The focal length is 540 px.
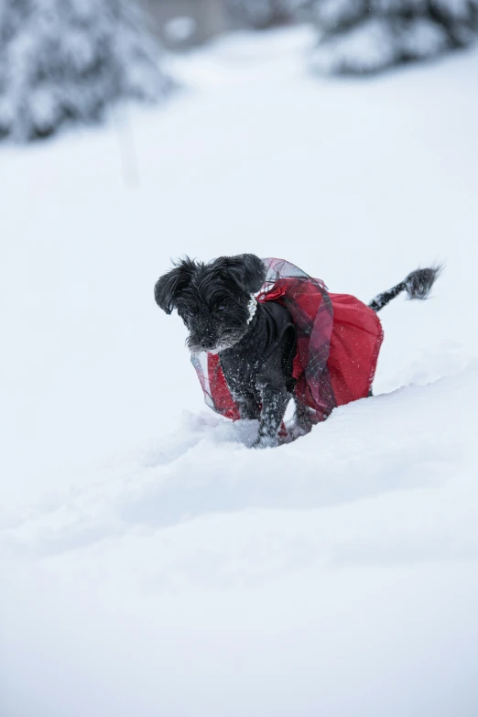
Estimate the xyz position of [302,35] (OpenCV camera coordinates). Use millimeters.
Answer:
(2383, -12103, 20281)

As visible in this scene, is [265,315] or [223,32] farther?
[223,32]

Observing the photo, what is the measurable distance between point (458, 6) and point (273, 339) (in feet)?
33.3

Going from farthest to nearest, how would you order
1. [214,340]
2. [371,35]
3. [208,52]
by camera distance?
[208,52]
[371,35]
[214,340]

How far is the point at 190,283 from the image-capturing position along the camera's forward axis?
260 centimetres

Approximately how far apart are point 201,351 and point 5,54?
36.1 ft

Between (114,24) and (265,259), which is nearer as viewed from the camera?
(265,259)

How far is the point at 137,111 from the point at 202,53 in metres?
10.9

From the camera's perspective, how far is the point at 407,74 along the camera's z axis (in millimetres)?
9961

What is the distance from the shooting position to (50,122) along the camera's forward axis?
1067 cm

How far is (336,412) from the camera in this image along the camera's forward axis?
262cm

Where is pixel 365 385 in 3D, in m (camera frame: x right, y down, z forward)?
(0.66, 0.14, 2.82)

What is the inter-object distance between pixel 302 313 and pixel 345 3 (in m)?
10.0

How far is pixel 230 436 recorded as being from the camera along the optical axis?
2967 mm

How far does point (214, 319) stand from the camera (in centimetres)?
259

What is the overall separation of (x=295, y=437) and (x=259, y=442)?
336 millimetres

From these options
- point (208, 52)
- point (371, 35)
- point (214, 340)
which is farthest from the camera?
point (208, 52)

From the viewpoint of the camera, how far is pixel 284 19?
24078 millimetres

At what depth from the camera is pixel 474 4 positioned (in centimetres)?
987

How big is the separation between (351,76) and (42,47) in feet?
19.7

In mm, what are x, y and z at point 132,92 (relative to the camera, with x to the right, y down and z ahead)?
(-2214, -5531, 11242)

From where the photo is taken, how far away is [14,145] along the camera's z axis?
10672 mm

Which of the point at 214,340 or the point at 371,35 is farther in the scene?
the point at 371,35
